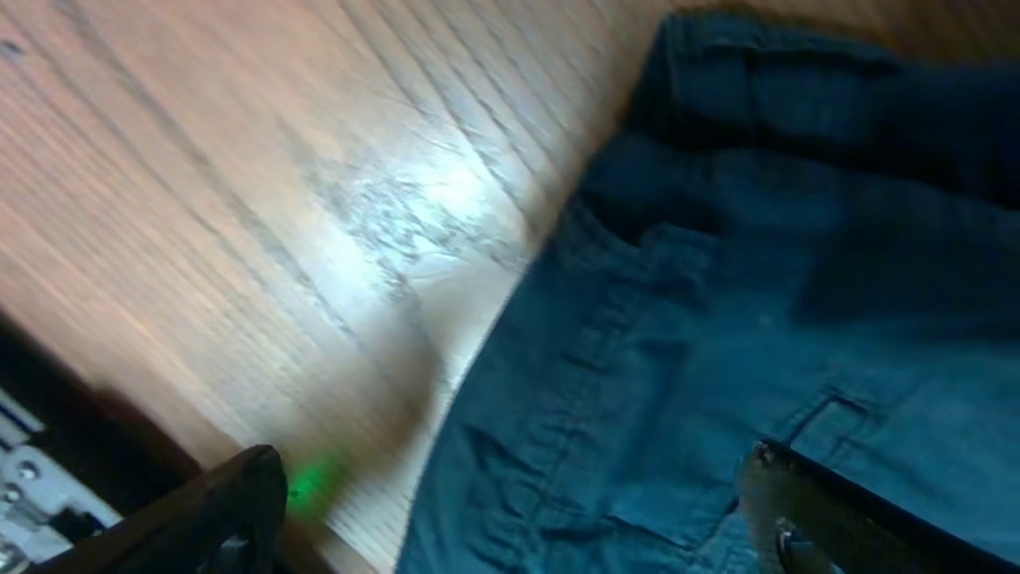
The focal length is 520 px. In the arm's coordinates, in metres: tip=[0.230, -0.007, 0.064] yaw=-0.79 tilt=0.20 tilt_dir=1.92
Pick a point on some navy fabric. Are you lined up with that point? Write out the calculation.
Navy fabric: at (767, 294)
Where the gripper would land: (555, 306)
Offset right in the picture ≈ 0.062 m
Offset up in the picture ≈ 0.010 m
Picture right, in the arm's axes = (cos(yaw), sin(yaw)) = (cos(-0.79), sin(-0.79)) = (0.704, -0.710)
Picture up, in the arm's axes = (-sin(yaw), cos(yaw)) = (0.710, 0.704)
Move = offset right × picture right + offset up × picture up = 0.062 × (0.704, -0.710) + 0.010 × (0.710, 0.704) = (0.051, -0.037) m
Target = tip + move = (0.230, -0.007) + (0.051, -0.037) = (0.281, -0.044) m
Distance to move = √(0.051² + (-0.037)²) = 0.063 m
Lined up (within 0.02 m)? 0.063 ≥ 0.02, so no
